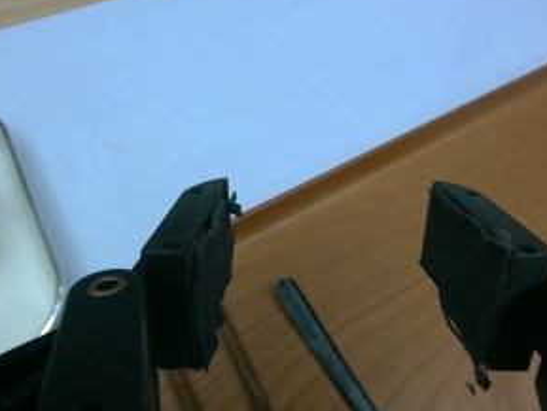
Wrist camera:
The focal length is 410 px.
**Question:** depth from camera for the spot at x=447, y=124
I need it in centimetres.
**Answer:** roughly 22.8 centimetres

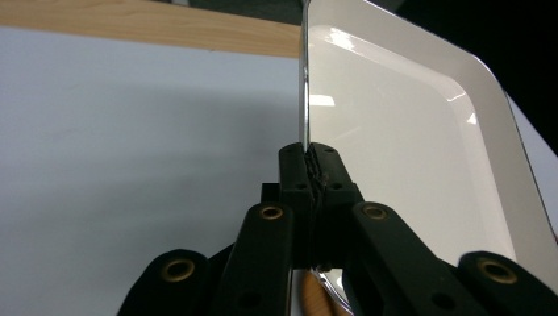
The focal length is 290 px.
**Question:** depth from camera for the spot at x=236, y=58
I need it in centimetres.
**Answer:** roughly 31.5 centimetres

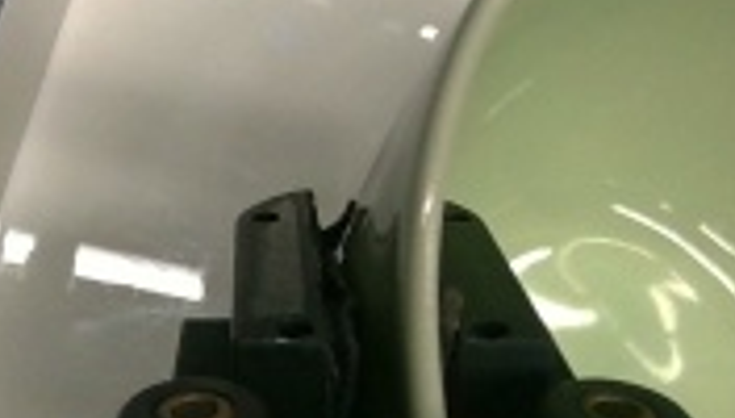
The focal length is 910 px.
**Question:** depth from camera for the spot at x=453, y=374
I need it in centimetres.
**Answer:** roughly 7.9 centimetres

